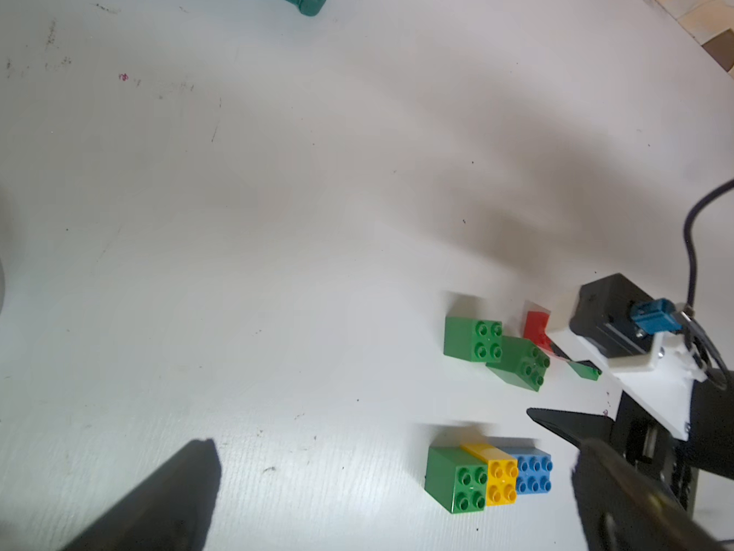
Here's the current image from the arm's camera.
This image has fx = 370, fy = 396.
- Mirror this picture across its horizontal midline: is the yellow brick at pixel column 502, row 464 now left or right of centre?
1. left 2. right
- 2. right
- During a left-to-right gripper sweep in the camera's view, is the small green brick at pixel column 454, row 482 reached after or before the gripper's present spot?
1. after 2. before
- 1. after
